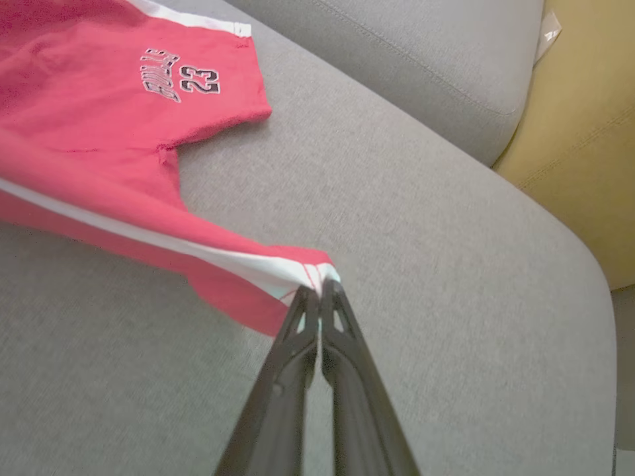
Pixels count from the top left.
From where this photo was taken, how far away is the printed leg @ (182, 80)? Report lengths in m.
0.277 m.
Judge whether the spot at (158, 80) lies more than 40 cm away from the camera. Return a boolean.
False
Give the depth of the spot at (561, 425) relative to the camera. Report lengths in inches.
10.3 in.
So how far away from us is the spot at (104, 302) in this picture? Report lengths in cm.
19.3 cm.
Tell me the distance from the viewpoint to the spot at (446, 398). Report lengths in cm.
23.4 cm.
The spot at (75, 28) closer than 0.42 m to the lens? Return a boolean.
True
